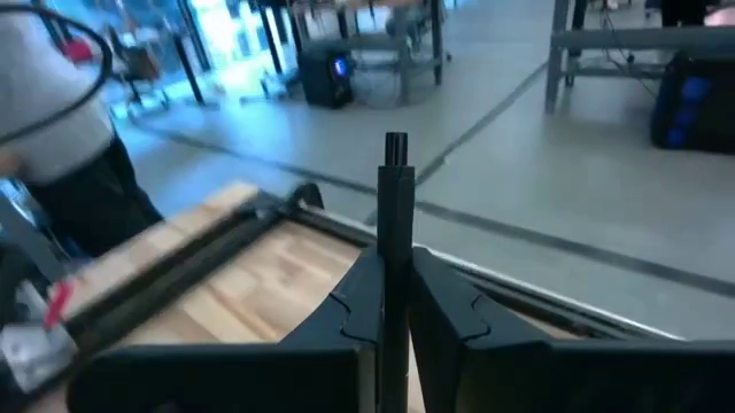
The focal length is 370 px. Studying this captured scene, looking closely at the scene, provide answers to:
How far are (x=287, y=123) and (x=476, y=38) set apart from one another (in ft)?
8.87

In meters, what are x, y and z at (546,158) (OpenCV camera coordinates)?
(1.036, -0.271, 2.158)

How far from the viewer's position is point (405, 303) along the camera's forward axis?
0.315 feet

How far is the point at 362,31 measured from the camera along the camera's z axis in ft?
11.23

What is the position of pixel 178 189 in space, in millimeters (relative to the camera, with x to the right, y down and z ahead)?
(-1222, -103, 2421)

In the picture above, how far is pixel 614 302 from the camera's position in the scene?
4.290 ft

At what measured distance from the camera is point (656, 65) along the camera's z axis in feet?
7.60

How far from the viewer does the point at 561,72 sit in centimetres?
257.3

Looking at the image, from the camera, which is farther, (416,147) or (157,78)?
(157,78)

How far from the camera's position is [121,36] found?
11.557 feet

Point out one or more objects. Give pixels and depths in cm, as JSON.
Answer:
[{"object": "black pen", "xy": [395, 218], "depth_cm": 9.9}]

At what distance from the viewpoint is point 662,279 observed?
4.470 ft

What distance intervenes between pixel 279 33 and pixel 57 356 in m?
4.36

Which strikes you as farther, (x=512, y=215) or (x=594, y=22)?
(x=594, y=22)

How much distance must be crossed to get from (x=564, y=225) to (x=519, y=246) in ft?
0.85

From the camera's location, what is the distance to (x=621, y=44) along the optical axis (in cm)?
222.2

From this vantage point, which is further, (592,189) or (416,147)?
(416,147)

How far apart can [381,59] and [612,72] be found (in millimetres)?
1888
